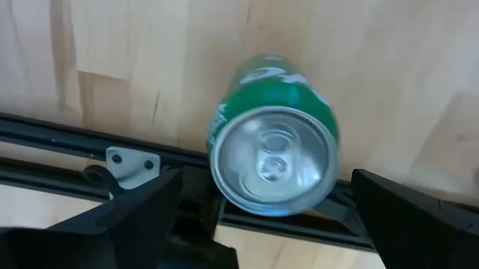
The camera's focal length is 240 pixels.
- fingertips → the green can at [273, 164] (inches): 0.3
